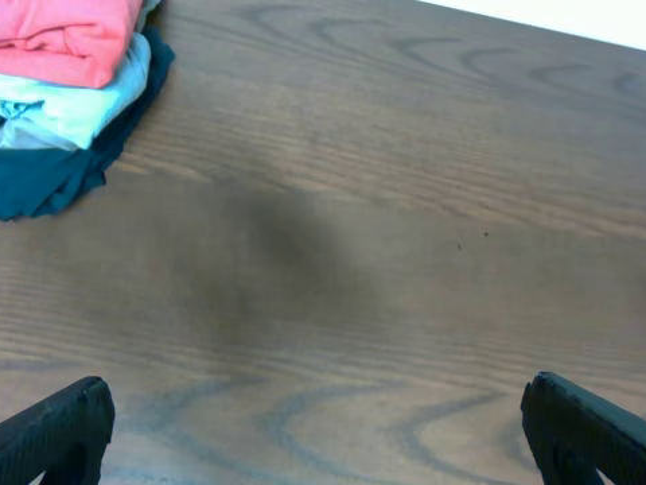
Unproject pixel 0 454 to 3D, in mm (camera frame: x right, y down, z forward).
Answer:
(-47, 31, 62)

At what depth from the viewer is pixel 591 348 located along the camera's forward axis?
43.4 cm

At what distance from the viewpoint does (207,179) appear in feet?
1.406

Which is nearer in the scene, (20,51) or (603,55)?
(20,51)

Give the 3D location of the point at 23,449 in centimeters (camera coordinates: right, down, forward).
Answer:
(-4.7, 3.2, 6.7)

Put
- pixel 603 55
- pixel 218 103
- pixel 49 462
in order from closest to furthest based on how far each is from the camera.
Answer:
1. pixel 49 462
2. pixel 218 103
3. pixel 603 55

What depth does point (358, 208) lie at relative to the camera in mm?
449

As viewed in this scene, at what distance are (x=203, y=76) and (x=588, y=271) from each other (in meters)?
0.472

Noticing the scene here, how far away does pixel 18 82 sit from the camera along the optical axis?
1.049 feet

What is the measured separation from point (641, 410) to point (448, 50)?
0.467 meters

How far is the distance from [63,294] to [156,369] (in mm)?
101

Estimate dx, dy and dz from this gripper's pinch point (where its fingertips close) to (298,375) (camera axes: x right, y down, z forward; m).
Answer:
(-0.019, 0.078, 0.272)

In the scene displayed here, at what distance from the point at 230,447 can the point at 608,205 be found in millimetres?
495

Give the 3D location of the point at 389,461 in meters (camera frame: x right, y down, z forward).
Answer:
(0.054, 0.177, 0.353)

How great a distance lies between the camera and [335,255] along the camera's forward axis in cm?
42.1

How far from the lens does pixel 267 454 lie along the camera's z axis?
0.338m

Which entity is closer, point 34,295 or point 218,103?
point 34,295

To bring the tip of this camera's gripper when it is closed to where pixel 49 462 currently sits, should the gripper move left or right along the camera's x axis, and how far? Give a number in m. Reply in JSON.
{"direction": "left", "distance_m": 0.045}

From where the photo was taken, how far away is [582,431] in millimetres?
76

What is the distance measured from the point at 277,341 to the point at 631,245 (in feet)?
1.382

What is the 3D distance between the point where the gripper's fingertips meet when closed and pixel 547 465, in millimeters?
49

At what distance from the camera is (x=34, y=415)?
7.2 cm

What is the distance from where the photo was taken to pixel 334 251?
0.423 m

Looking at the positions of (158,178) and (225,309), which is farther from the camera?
(158,178)

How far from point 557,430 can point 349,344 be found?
30.9cm

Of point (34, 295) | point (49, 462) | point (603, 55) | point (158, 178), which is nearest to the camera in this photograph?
point (49, 462)

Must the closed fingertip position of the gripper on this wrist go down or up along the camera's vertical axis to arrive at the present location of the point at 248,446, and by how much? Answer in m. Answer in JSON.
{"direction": "down", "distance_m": 0.124}
